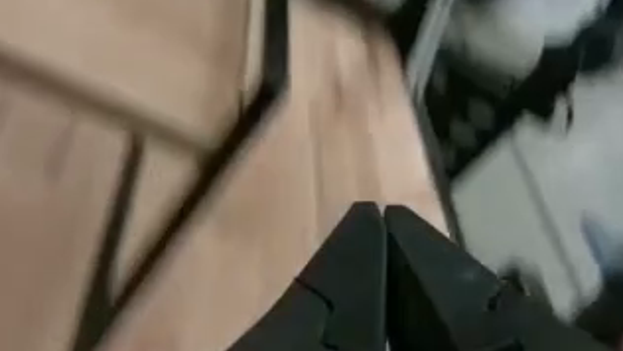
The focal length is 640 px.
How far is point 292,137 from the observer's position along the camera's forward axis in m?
0.423

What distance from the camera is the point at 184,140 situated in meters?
0.214

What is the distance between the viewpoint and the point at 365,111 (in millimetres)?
490

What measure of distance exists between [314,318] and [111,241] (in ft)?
0.833

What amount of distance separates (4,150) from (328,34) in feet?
0.975

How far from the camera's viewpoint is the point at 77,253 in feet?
0.956

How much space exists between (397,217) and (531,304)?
0.032 meters

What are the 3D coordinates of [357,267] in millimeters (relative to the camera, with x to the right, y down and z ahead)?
(6, 11, 81)

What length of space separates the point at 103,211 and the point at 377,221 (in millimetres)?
241

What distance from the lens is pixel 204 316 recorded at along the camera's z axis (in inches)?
12.04

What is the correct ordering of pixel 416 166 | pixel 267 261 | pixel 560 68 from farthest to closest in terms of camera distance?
pixel 560 68, pixel 416 166, pixel 267 261

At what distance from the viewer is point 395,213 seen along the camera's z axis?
0.335 feet

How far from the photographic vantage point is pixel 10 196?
29.0cm

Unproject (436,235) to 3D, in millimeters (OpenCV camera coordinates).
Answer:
(18, 8, 92)

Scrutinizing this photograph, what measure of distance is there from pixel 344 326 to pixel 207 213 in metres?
0.284

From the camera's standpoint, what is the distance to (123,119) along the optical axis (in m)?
0.200

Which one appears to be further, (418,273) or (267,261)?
(267,261)

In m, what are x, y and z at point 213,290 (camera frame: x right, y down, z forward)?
(-0.047, 0.056, 0.318)

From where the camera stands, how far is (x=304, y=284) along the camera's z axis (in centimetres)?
7.6

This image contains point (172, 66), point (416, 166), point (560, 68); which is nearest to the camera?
point (172, 66)

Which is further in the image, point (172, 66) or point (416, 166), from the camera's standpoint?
point (416, 166)

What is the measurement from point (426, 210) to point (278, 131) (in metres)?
0.121

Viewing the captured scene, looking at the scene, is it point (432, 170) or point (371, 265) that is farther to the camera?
point (432, 170)
